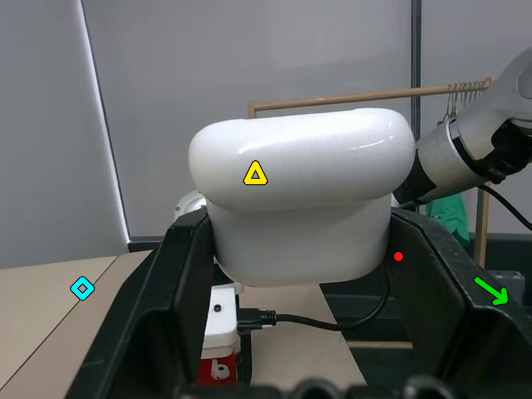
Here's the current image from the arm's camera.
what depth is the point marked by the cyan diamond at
52.7 cm.
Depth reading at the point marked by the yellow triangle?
7.2 cm.
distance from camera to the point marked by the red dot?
8.8 cm.
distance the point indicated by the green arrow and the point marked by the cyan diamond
59.2 cm.
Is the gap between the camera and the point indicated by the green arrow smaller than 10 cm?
Yes.
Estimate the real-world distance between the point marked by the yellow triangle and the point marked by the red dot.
4.6 cm.
